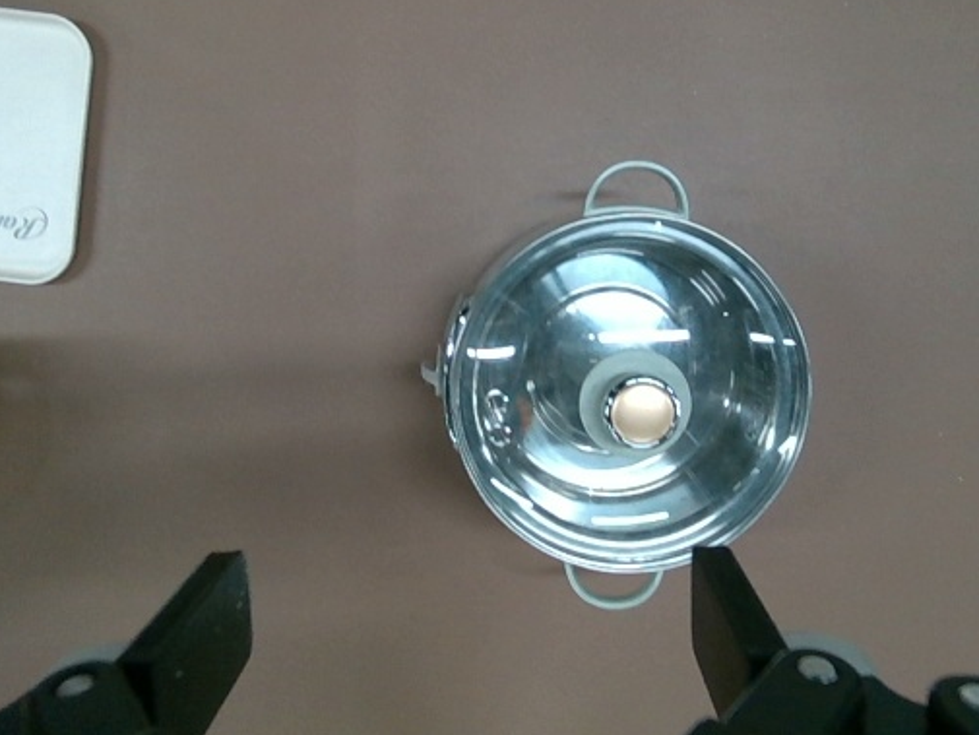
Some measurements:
Input: depth from camera for the pot seen at [621, 371]
In centimetres, please. Answer in a sentence.
Output: The z-distance from the camera to the pot seen at [621, 371] is 46.5 centimeters.
Input: How broad is the pot seen at [621, 371], in centimetres? Answer in a sentence.
Output: Side to side, the width of the pot seen at [621, 371] is about 24.6 centimeters.
